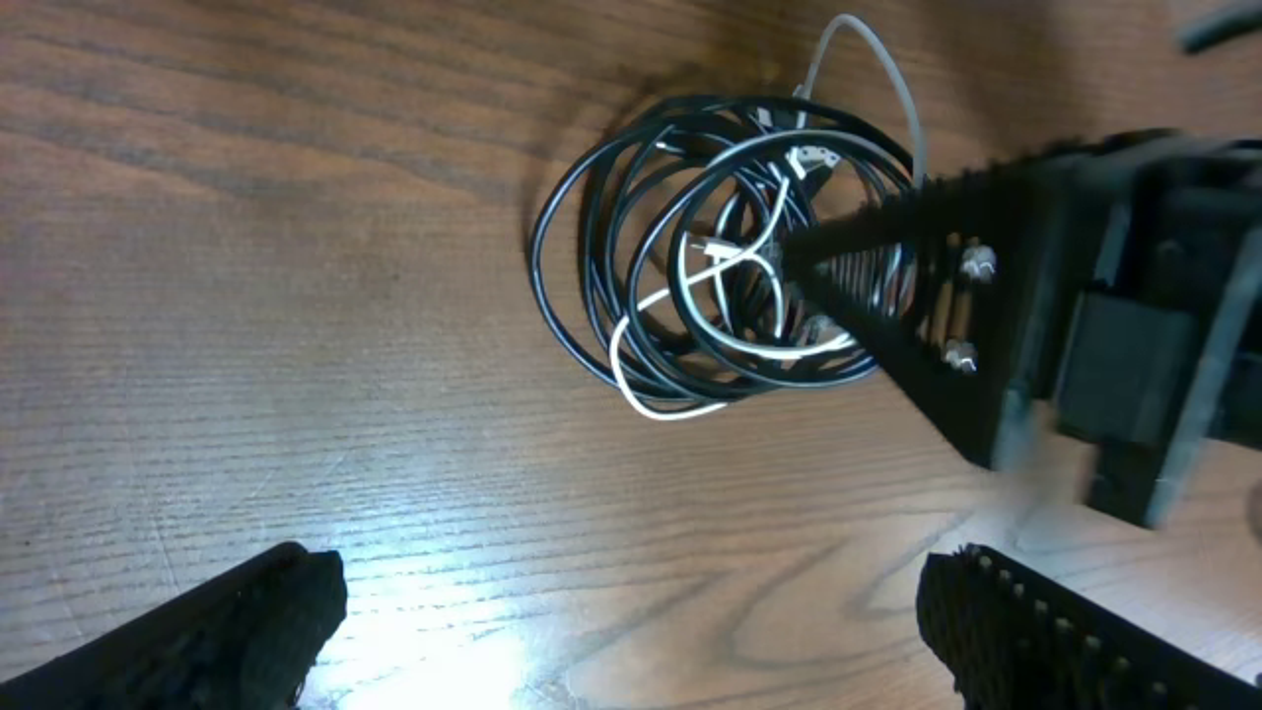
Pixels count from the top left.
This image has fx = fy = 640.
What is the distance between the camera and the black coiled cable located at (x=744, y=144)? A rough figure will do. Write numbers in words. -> Two hundred sixty-four millimetres.
